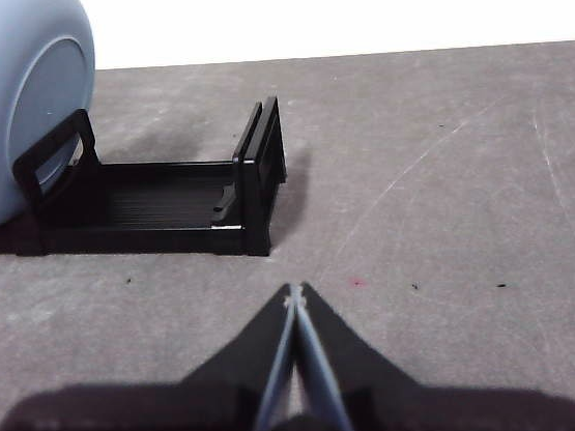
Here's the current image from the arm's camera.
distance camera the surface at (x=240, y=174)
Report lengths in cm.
31.1cm

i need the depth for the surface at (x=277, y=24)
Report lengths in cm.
73.8cm

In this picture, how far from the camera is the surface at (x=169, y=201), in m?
0.412m

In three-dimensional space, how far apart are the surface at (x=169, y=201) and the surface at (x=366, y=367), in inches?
13.8in

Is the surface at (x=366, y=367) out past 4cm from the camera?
yes

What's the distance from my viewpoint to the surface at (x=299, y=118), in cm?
55.0cm

